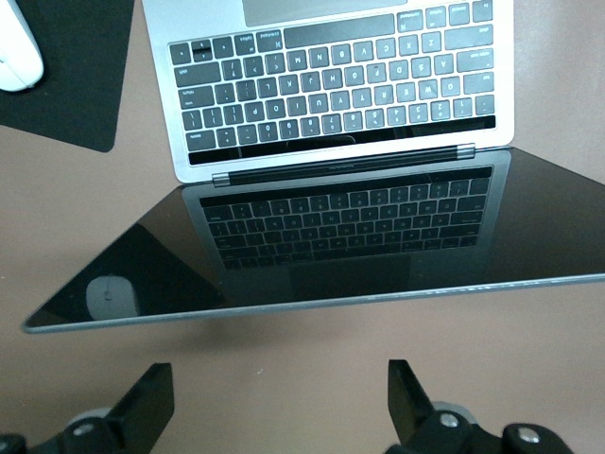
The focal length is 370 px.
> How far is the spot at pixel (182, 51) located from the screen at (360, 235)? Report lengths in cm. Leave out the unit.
23.5
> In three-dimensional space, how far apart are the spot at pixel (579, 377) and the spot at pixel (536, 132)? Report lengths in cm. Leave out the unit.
24.9
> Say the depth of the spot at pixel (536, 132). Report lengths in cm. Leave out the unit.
32.0
